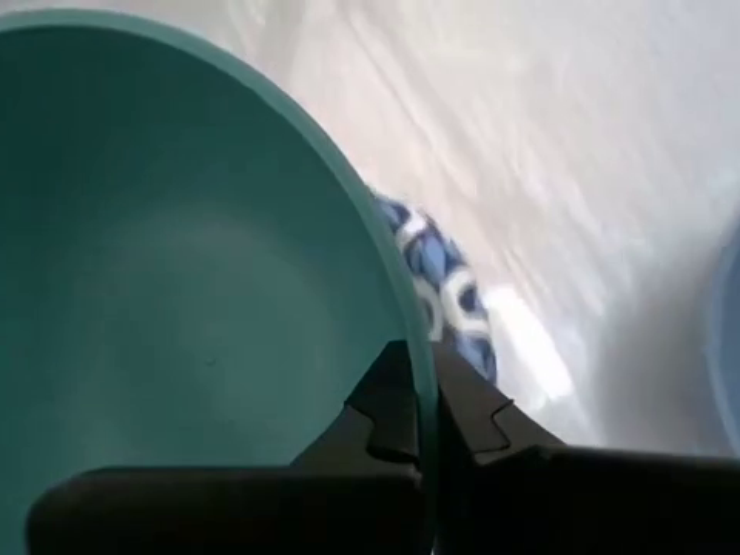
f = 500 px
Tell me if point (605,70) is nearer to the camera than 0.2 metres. Nope
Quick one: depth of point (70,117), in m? Close to 0.118 metres.
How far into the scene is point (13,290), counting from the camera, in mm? That's 136 millimetres.
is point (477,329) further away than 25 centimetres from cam Nope
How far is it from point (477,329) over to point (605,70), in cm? Estimated: 22.6 centimetres.
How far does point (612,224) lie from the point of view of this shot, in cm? 27.0 centimetres from the camera.
